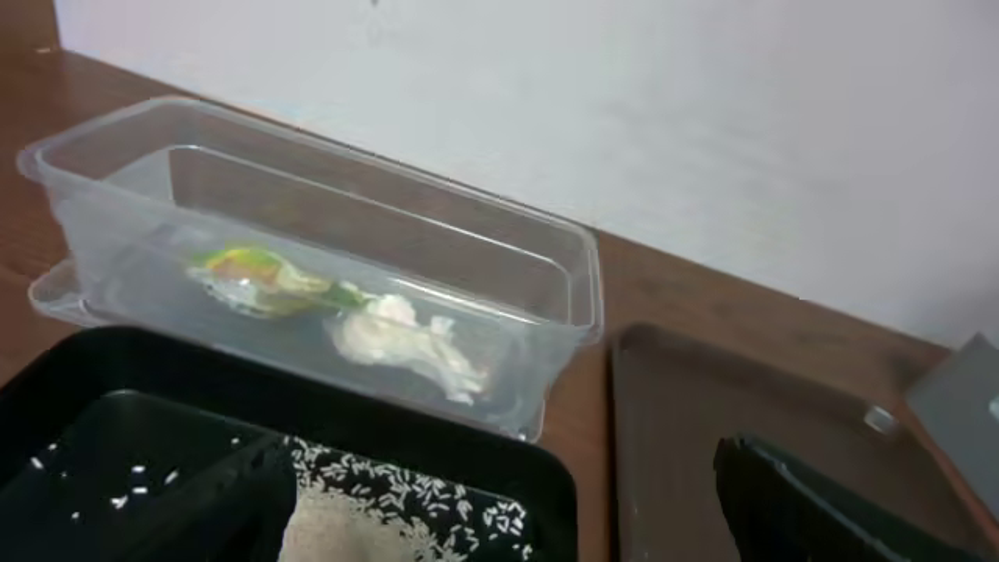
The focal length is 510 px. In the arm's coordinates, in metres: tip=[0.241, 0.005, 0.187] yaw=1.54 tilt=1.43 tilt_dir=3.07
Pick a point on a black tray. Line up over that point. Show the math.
Black tray: at (116, 367)
Where the gripper would land: below the image
Offset right in the image ≈ -0.158 m
Offset up in the image ≈ 0.131 m
Image right, in the arm's axes = (cos(yaw), sin(yaw)) = (cos(1.54), sin(1.54)) = (0.031, 1.000)
Image up, in the arm's axes = (-sin(yaw), cos(yaw)) = (-1.000, 0.031)
Move = offset right × image right + offset up × image up = -0.158 × (0.031, 1.000) + 0.131 × (-1.000, 0.031) = (-0.136, -0.154) m
Target = tip + move = (0.241, 0.005) + (-0.136, -0.154) = (0.105, -0.149) m
Distance to move = √((-0.136)² + (-0.154)²) = 0.205 m
Lined up already (within 0.02 m)? 0.205 ≥ 0.02, so no
